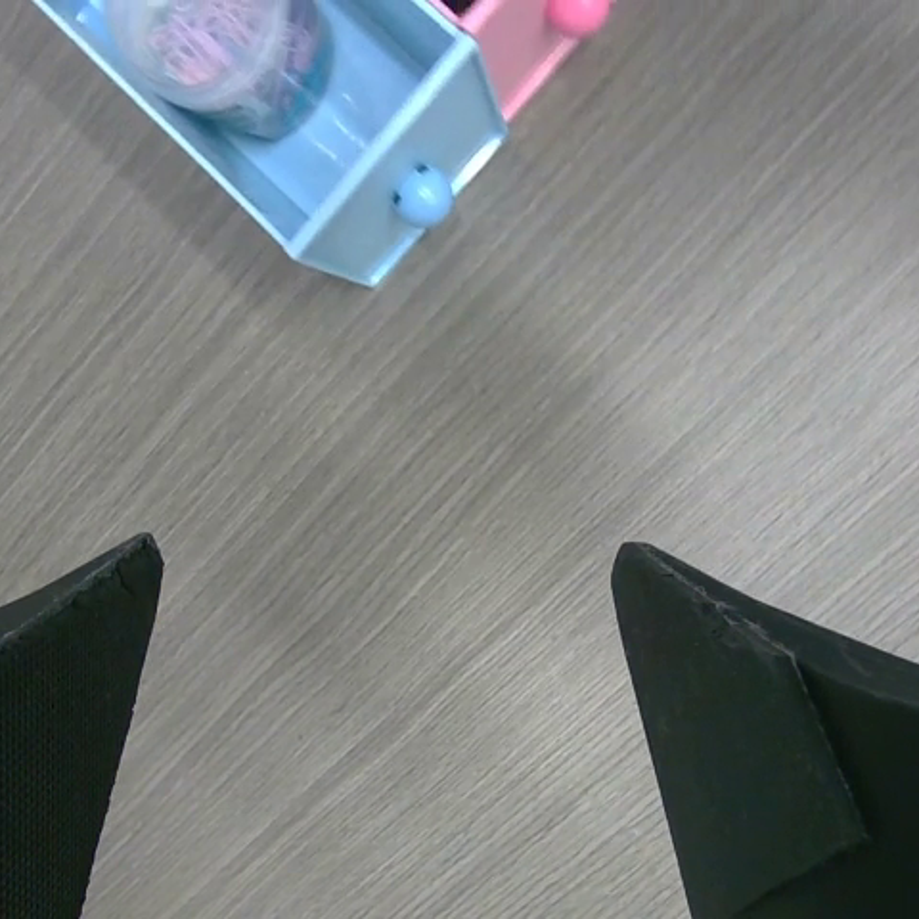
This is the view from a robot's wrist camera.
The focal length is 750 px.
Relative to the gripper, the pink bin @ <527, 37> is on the right.
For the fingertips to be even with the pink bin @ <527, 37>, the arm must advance 16 cm.
